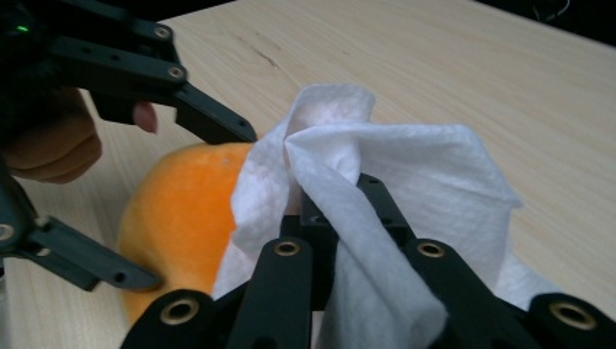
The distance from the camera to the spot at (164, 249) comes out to 105 millimeters.
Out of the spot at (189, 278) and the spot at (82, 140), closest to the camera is the spot at (189, 278).
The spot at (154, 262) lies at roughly 105 millimeters from the camera.
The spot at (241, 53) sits 370 millimeters from the camera.
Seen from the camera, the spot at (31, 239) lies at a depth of 107 millimeters.
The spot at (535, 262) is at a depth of 191 millimeters.
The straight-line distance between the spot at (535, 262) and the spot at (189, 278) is 199 millimeters.
